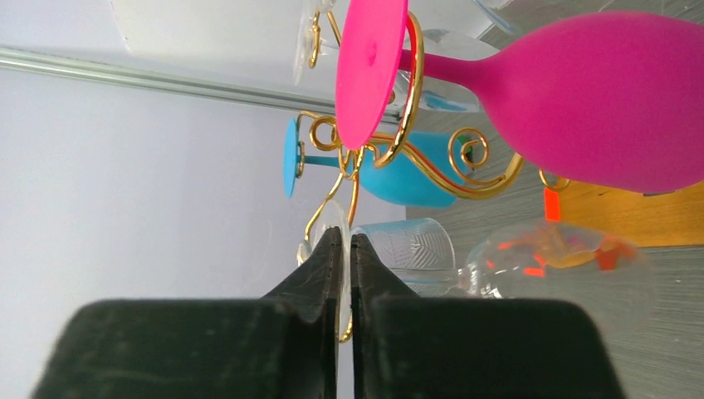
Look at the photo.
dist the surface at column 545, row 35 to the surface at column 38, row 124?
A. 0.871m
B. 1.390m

A

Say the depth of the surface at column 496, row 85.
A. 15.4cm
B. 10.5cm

A

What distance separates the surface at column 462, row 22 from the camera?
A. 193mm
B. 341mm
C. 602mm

C

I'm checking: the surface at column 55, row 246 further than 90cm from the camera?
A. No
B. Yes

A

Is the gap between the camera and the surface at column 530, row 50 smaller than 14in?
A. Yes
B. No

A

